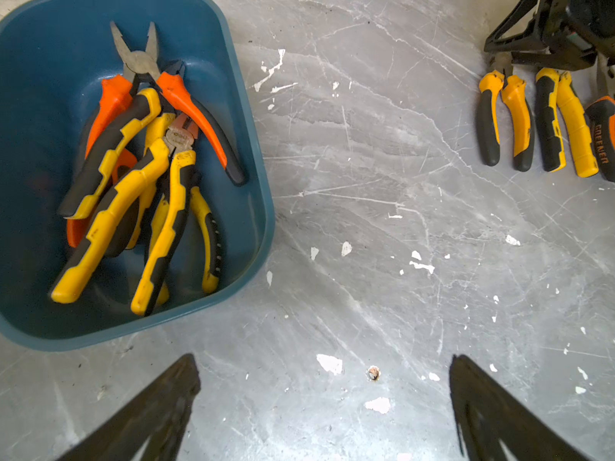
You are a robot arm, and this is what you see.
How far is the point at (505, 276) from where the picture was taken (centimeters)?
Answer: About 23.4 cm.
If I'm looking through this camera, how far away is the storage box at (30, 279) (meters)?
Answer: About 0.171 m.
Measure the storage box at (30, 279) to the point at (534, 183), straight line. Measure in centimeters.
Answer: About 43.1 cm.
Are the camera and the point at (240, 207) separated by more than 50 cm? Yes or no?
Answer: No.
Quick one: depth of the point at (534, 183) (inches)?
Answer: About 10.3 in.
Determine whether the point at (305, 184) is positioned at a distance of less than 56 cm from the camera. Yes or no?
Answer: Yes.
